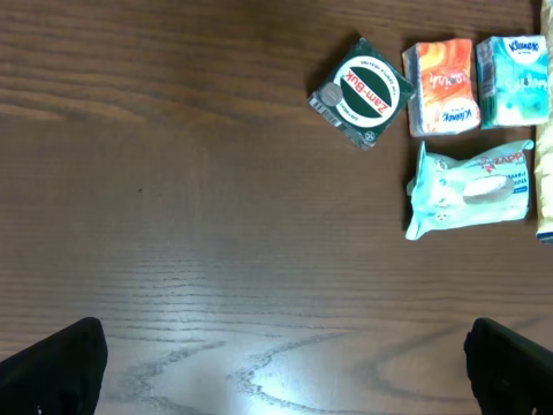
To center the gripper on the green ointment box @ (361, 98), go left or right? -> Right
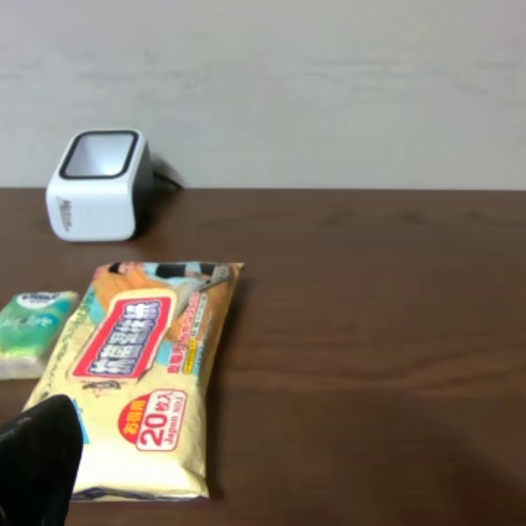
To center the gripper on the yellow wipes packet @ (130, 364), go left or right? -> Left
